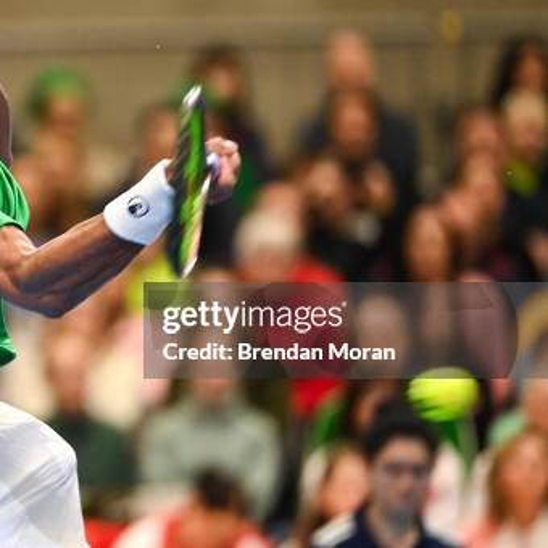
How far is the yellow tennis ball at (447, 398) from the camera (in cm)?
1184.4
